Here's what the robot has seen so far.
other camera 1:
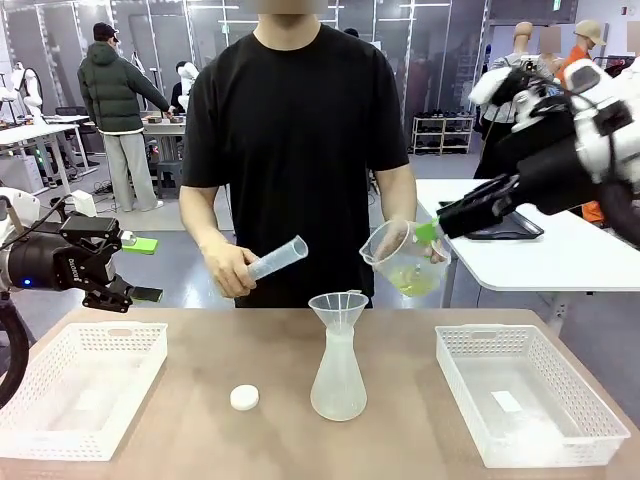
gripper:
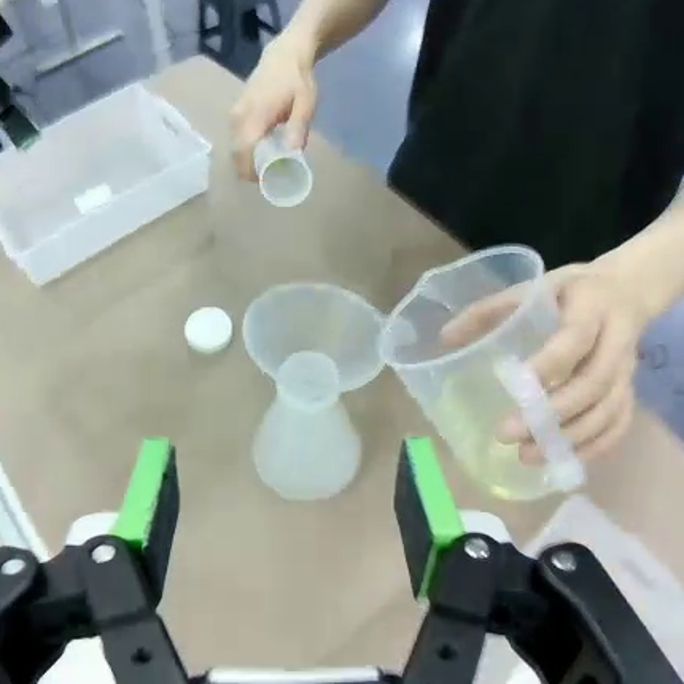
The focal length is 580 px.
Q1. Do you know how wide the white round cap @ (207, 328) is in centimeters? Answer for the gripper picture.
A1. 5.4 centimetres

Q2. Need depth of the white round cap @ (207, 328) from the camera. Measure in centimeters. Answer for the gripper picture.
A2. 63.1 centimetres

